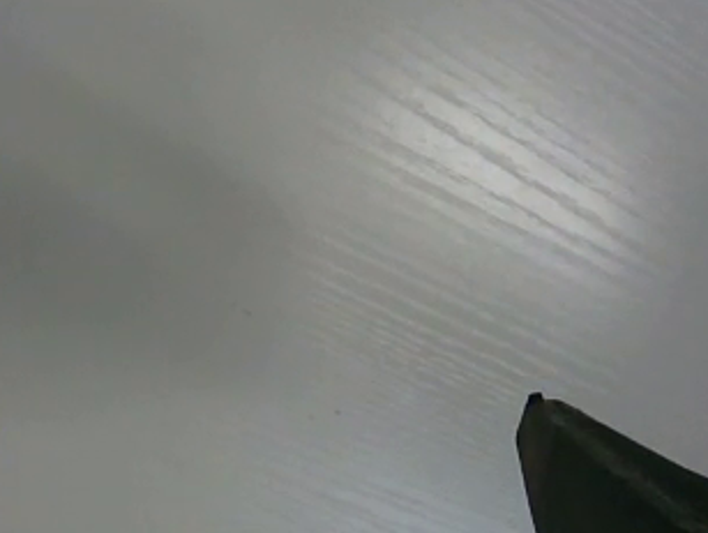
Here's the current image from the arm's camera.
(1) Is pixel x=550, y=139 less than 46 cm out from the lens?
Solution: yes
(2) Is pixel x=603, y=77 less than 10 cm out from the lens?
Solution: no
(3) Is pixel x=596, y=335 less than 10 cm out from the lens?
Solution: no
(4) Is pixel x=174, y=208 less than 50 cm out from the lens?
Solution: yes
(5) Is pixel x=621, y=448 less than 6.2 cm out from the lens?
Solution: no
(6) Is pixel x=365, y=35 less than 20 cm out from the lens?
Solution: no
